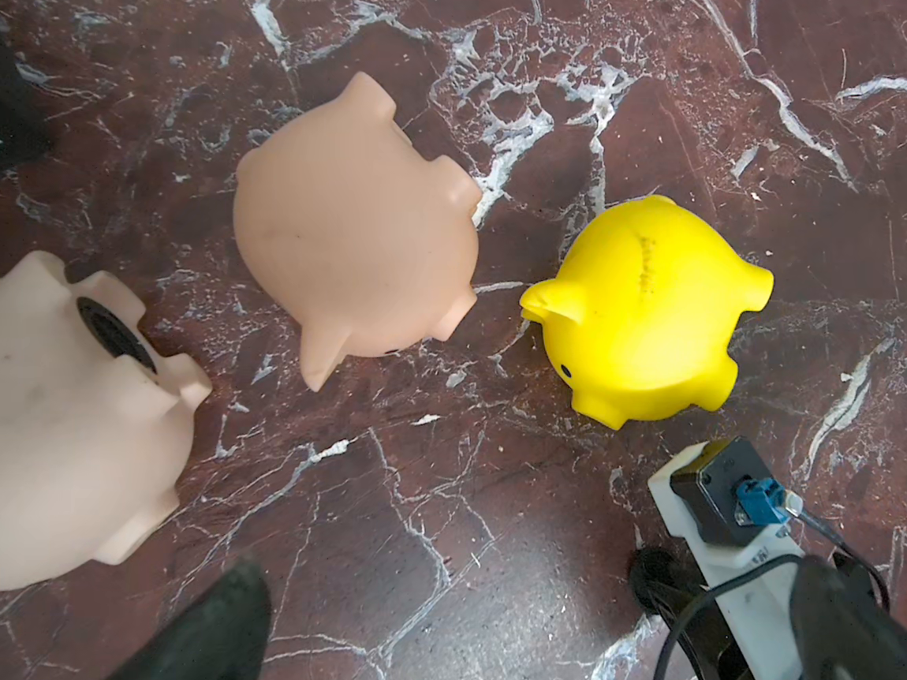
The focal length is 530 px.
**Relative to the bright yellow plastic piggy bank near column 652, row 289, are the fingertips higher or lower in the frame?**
Lower.

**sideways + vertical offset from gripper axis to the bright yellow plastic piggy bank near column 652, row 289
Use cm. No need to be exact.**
6 cm to the right, 3 cm down.

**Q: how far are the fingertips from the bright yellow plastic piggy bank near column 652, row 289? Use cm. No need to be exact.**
18 cm.

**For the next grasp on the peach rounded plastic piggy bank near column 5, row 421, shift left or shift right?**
Left.

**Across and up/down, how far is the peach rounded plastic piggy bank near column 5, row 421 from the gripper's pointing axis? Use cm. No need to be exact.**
18 cm to the left, 4 cm down.

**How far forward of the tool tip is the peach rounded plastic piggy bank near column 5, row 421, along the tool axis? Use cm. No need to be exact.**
8 cm.

